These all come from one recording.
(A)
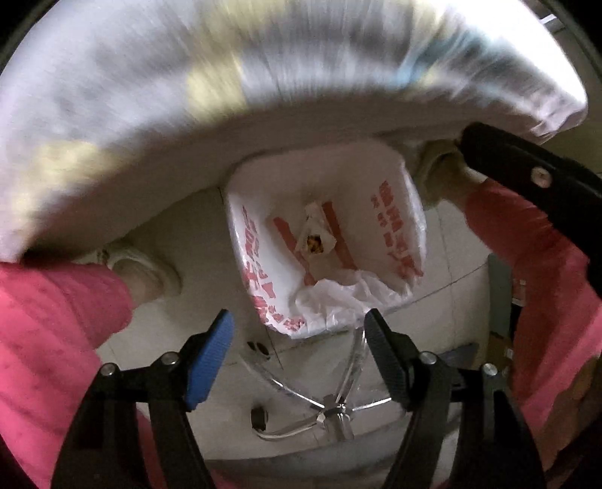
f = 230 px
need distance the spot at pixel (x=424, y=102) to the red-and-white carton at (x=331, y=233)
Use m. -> around 0.368 m
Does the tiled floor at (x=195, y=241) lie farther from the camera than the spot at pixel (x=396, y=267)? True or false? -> true
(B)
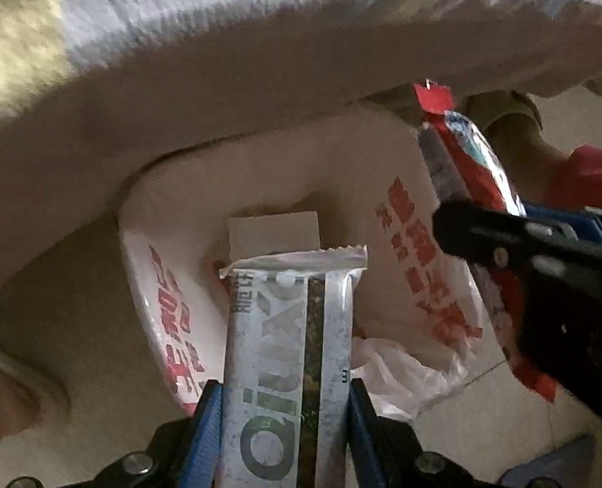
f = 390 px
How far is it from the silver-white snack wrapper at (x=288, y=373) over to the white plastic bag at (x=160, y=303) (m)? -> around 0.164 m
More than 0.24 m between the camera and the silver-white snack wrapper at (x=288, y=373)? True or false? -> false
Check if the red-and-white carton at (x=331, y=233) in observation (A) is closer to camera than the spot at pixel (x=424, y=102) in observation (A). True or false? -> false
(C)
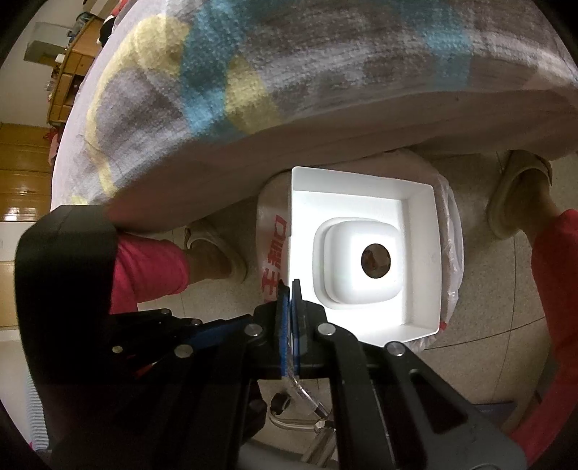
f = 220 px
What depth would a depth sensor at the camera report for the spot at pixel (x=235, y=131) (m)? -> around 0.069 m
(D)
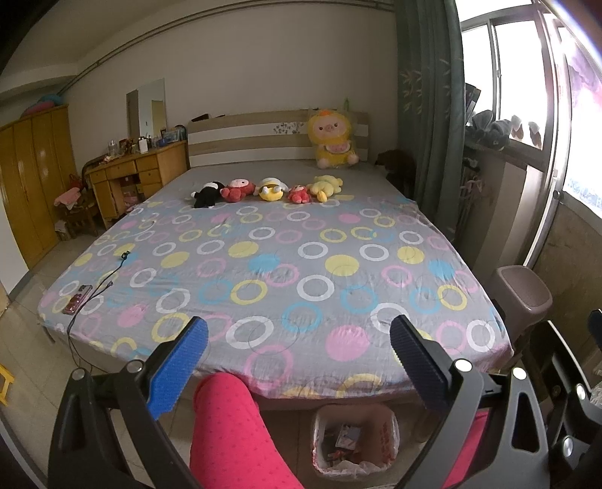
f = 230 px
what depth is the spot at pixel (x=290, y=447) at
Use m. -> around 0.577 m
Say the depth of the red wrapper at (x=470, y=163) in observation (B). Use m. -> around 0.113 m
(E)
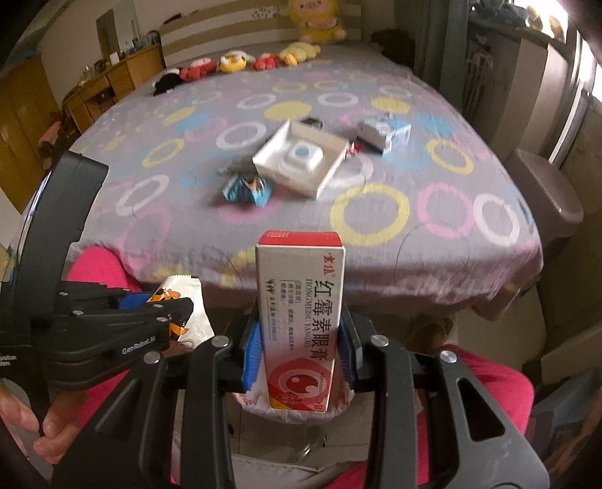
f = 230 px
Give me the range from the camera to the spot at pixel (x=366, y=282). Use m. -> around 0.262 m
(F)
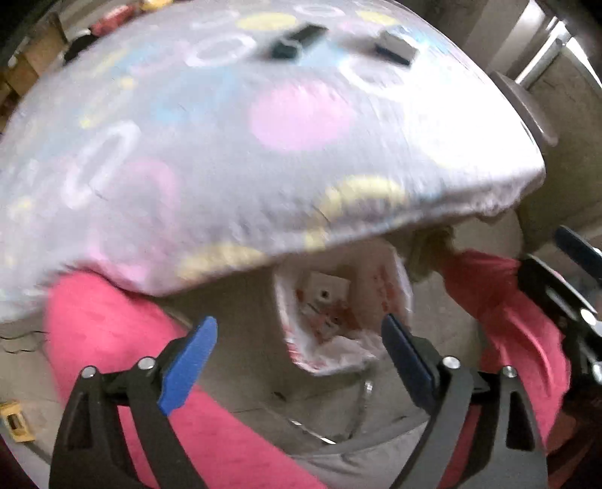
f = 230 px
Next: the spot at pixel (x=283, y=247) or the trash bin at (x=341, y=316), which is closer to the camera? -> the spot at pixel (x=283, y=247)
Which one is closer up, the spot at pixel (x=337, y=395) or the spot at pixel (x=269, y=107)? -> the spot at pixel (x=269, y=107)
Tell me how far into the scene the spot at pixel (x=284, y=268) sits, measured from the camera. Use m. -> around 0.396 m
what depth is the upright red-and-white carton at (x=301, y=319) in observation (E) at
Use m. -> around 0.089 m
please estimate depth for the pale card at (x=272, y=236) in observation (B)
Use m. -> around 0.401 m
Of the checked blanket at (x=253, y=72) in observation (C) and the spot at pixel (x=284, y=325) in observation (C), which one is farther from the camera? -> the spot at pixel (x=284, y=325) in observation (C)
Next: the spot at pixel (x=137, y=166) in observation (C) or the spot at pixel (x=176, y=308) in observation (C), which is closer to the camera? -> the spot at pixel (x=137, y=166) in observation (C)
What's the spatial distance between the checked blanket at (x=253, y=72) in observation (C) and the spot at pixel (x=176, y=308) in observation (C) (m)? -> around 0.851 m
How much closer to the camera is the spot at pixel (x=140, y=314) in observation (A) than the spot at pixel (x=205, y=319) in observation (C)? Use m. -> 0.187 m
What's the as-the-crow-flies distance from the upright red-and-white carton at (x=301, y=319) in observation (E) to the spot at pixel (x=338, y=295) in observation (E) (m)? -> around 0.018 m
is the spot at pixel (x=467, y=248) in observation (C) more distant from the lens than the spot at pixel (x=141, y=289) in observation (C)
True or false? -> true
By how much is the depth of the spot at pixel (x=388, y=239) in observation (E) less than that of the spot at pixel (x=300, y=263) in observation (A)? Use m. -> 0.176 m
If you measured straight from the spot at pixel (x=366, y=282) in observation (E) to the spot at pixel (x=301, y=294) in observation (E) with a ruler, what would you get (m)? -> around 0.193 m
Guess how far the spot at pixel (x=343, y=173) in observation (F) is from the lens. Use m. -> around 0.171 m
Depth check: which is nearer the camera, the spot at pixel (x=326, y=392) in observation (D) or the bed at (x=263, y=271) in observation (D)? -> the spot at pixel (x=326, y=392) in observation (D)
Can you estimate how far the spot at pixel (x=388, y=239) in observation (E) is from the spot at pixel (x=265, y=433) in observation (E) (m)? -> around 0.580 m
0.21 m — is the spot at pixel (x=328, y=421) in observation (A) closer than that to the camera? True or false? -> false
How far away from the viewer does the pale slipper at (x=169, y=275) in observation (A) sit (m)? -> around 0.446 m
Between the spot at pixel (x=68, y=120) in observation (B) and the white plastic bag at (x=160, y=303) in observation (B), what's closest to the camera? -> the spot at pixel (x=68, y=120) in observation (B)
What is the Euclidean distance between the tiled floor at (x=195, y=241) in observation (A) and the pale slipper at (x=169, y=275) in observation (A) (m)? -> around 0.098 m
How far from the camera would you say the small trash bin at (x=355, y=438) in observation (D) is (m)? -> around 0.523 m
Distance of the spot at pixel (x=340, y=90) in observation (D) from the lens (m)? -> around 1.686 m
